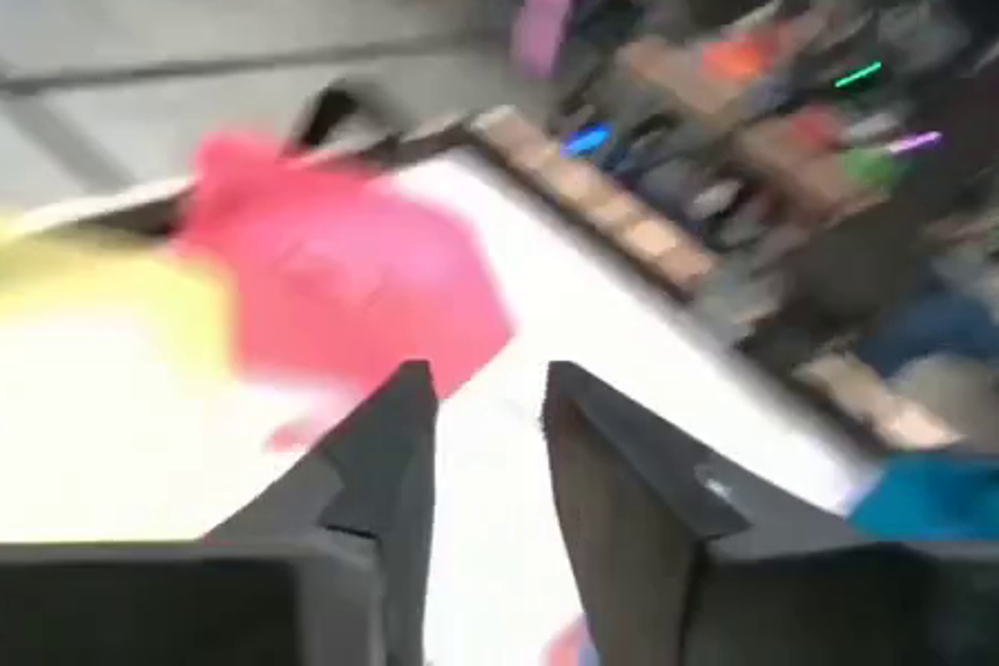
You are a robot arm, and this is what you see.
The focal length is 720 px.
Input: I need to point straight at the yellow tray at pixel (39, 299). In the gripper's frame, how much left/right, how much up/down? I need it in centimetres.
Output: 18.1 cm left and 6.4 cm down.
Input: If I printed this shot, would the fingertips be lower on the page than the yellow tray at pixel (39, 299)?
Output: Yes.
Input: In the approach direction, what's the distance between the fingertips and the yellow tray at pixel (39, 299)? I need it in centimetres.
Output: 19.8 cm.
